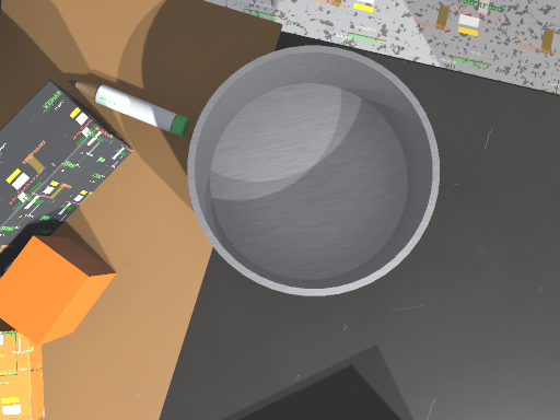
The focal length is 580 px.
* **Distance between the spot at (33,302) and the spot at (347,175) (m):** 0.224
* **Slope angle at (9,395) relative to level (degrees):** 0
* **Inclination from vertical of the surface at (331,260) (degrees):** 90
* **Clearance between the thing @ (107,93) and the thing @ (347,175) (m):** 0.021
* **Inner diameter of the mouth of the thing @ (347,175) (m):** 0.147
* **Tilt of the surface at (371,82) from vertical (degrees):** 3
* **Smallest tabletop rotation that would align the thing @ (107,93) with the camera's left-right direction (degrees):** 22
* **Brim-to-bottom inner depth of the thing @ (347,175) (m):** 0.058
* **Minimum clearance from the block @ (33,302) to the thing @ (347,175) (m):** 0.076
